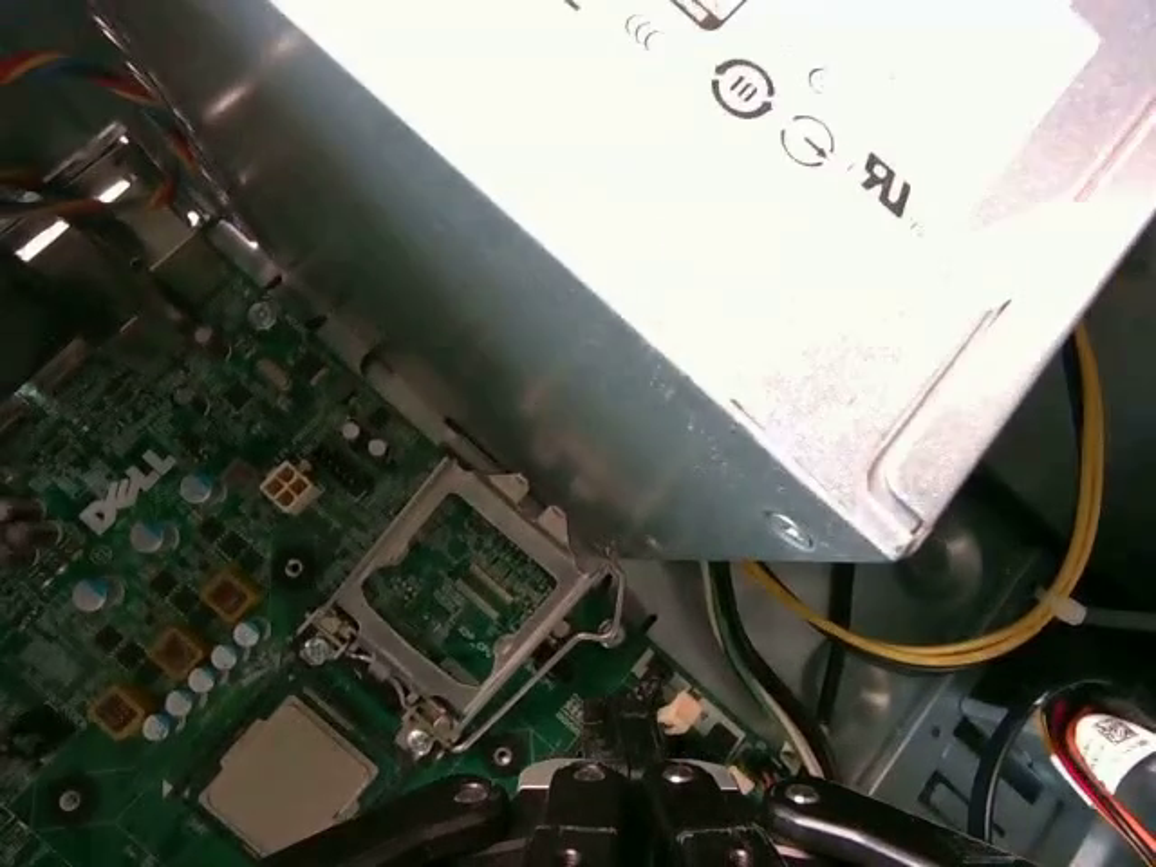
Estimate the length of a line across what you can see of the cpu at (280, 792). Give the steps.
Actual size ~ 3.4 cm
Edges: (239, 836), (339, 729)
Apparent size = sqrt((339 - 239)**2 + (836 - 729)**2) = 146 px
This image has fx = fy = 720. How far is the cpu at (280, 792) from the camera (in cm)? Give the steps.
Distance from the camera = focal length * actual size / apparent size = 720 * 3.4 / 146 = 16.8 cm
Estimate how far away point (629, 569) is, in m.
0.213
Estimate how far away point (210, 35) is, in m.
0.088
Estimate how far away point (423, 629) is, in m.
0.194
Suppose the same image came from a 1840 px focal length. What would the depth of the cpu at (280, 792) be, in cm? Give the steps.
Distance from the camera = focal length * actual size / apparent size = 1840 * 3.4 / 146 = 42.8 cm
